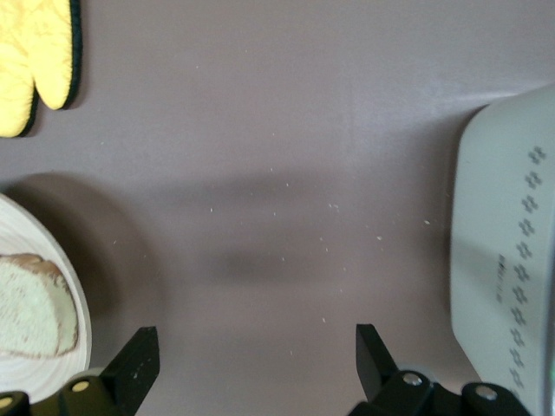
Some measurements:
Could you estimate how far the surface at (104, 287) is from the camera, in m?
Around 0.411 meters.
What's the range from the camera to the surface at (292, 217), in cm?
Around 35.7 centimeters.
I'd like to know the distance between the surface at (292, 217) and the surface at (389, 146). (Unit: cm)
Around 12.1 centimeters.
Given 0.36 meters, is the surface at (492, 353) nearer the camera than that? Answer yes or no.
Yes.
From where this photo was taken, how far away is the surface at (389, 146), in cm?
Around 32.9 centimeters.
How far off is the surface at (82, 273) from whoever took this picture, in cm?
Around 41.3 centimeters.
